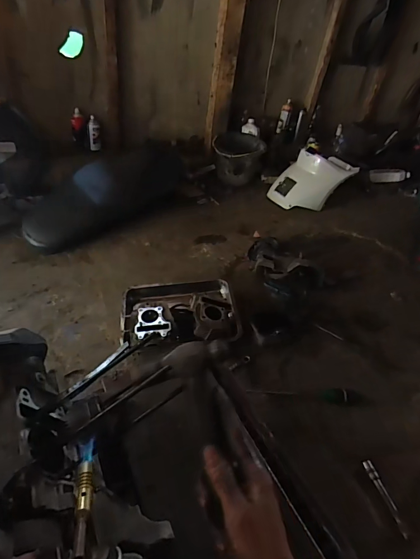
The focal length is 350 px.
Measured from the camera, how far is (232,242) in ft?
4.793

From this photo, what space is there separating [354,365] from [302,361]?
133mm

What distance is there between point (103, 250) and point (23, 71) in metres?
0.827

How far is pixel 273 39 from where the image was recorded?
185.4cm

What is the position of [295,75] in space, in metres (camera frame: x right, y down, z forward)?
(0.494, -1.181, 2.025)

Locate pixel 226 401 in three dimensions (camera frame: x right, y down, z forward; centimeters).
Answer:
(1.8, 13.4, 38.5)

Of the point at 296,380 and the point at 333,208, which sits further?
the point at 333,208

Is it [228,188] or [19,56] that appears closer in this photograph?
[19,56]

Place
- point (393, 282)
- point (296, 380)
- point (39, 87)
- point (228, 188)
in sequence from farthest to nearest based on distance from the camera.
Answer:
point (228, 188) > point (39, 87) > point (393, 282) > point (296, 380)

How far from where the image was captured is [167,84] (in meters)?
1.779

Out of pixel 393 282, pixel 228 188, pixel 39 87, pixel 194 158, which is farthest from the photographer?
pixel 194 158

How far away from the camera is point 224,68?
5.768ft

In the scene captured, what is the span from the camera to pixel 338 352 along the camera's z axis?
101.5 centimetres

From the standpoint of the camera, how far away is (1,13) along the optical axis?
133.2 cm

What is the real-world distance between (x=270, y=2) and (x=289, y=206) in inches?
39.81

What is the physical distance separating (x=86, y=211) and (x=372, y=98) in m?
2.127

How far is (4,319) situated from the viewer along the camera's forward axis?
109.8cm

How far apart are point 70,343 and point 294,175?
51.63 inches

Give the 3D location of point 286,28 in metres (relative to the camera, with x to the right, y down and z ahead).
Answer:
(0.405, -1.326, 1.850)

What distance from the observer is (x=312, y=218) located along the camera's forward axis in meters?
1.690

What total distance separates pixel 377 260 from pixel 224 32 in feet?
4.226

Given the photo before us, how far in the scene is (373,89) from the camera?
2.358 metres

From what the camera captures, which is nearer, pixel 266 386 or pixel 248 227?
pixel 266 386
